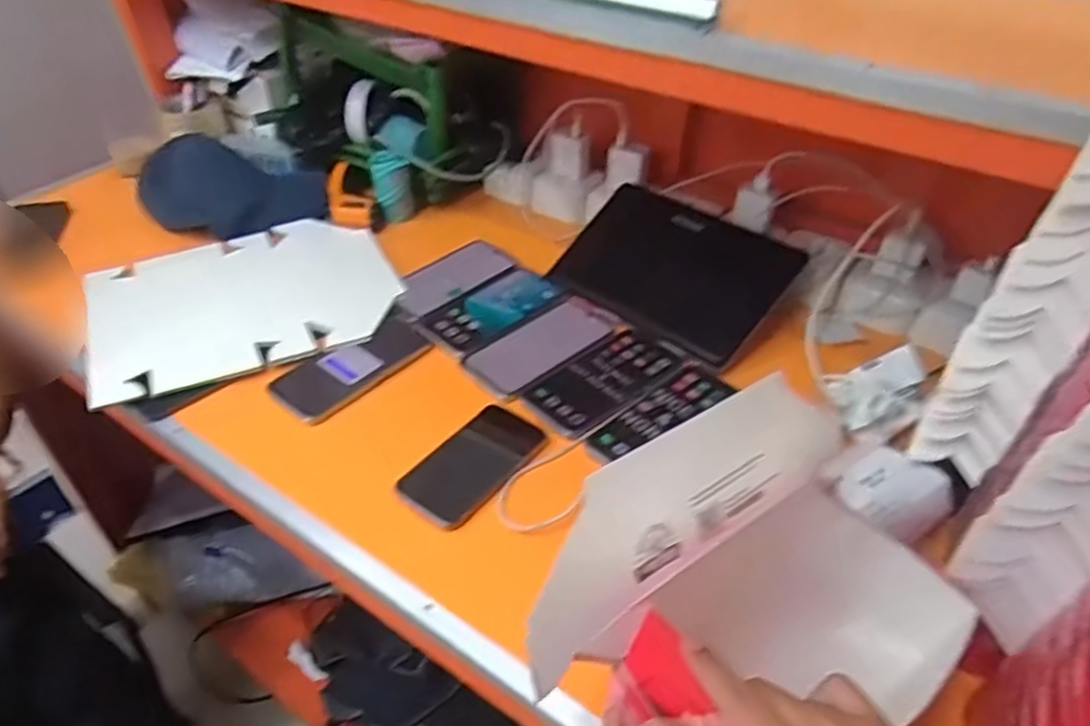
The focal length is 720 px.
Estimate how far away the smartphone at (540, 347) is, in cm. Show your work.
Edges: (480, 383), (603, 311)
True size across the view ~ 15.6 cm
Apparent size = sqrt((603 - 480)**2 + (383 - 311)**2) = 143 px
Distance from the camera = focal length * true size / apparent size = 720 * 15.6 / 143 = 78.5 cm
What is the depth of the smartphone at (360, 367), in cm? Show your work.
Edges: (285, 407), (414, 325)
True size across the view ~ 16.1 cm
Apparent size = sqrt((414 - 285)**2 + (407 - 325)**2) = 153 px
Distance from the camera = focal length * true size / apparent size = 720 * 16.1 / 153 = 75.8 cm
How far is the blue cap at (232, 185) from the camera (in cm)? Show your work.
Edges: (147, 156), (327, 217)
True size across the view ~ 25.2 cm
Apparent size = sqrt((327 - 147)**2 + (217 - 156)**2) = 190 px
Distance from the camera = focal length * true size / apparent size = 720 * 25.2 / 190 = 95.5 cm
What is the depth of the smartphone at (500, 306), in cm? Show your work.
Edges: (435, 341), (547, 280)
True size across the view ~ 14.7 cm
Apparent size = sqrt((547 - 435)**2 + (341 - 280)**2) = 128 px
Distance from the camera = focal length * true size / apparent size = 720 * 14.7 / 128 = 82.7 cm
